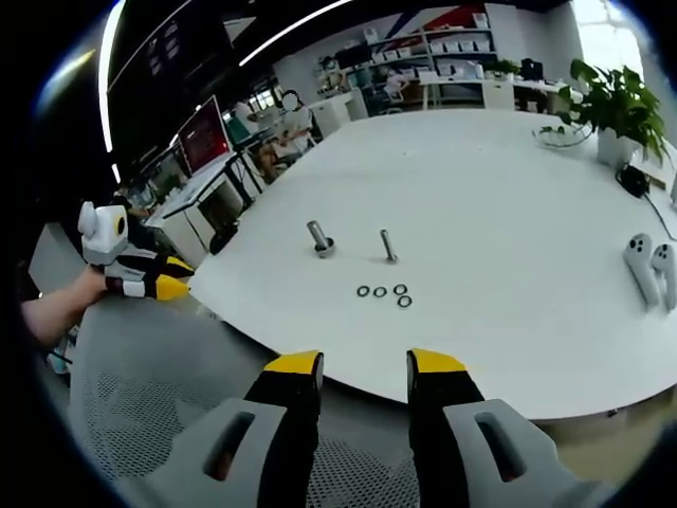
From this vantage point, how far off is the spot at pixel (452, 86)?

Its depth is about 340.9 cm.

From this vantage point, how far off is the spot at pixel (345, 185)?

Its depth is about 56.4 cm.

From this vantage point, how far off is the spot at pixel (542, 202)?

Its depth is about 31.3 cm.

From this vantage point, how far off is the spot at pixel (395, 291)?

Its depth is about 30.0 cm.

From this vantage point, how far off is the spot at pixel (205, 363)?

Its depth is about 31.4 cm.

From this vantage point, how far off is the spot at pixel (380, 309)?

Its depth is about 28.9 cm.

